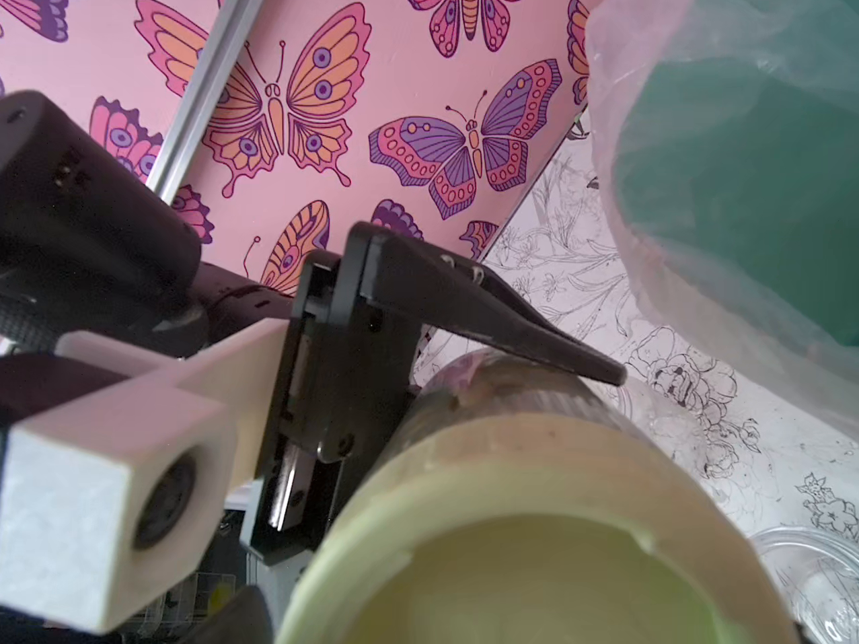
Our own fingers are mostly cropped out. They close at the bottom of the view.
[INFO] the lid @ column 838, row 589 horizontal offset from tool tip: Right by 220 millimeters.
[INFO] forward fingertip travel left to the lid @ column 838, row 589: 134 millimeters.
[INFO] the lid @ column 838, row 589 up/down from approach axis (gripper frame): Down by 165 millimeters.
